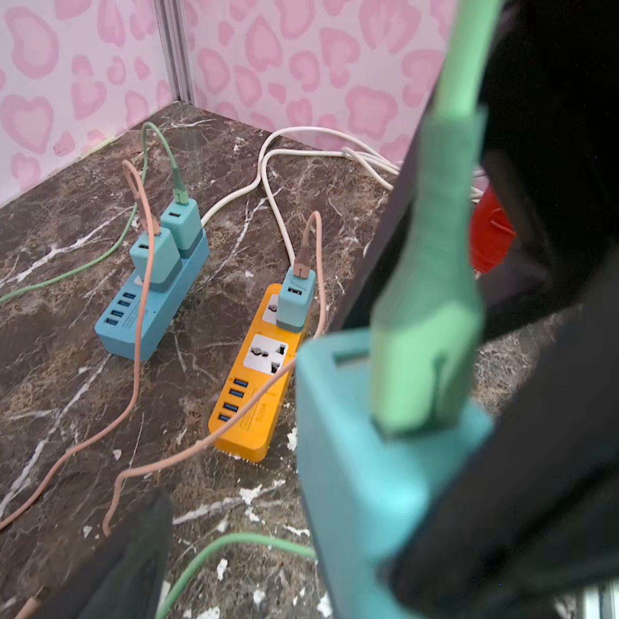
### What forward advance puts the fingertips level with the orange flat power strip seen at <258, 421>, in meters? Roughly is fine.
0.15

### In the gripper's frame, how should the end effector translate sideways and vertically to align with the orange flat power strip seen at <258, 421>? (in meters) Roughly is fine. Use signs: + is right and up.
[-0.03, -0.12]

